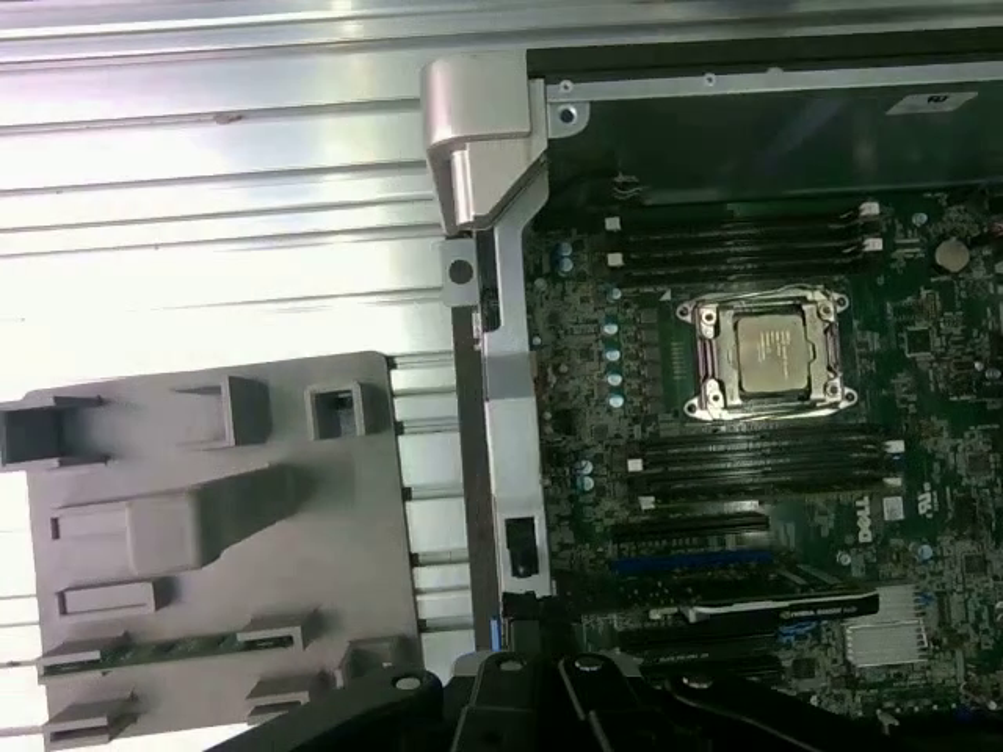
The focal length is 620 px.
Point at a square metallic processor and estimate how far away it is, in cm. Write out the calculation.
Pixel: (774, 356)
Edge pixels: (770, 315), (776, 392)
Apparent span = sqrt((776 - 770)^2 + (392 - 315)^2) = 77 px
Physical span ≈ 4.4 cm
Distance = focal length * physical span / apparent span = 620 * 4.4 / 77 = 35.4 cm
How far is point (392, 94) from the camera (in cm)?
38.0
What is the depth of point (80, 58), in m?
0.379
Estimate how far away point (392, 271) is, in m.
0.377
